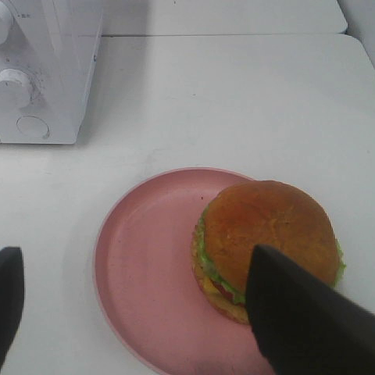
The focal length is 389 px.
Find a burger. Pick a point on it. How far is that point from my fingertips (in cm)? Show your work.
Where the fingertips would meet: pixel (135, 273), depth: about 12.0 cm
Burger: pixel (267, 235), depth: about 28.6 cm
Ahead = object depth - fingertip depth = 28.6 - 12.0 = 16.6 cm
Right of the fingertips: about 9.7 cm
Down from the fingertips: about 1.5 cm
Total distance = sqrt(ahead^2 + right^2 + down^2) = sqrt(16.6^2 + 9.7^2 + 1.5^2) = 19.3 cm
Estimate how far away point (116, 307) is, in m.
0.360
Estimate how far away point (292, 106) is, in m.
0.516
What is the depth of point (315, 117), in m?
0.502
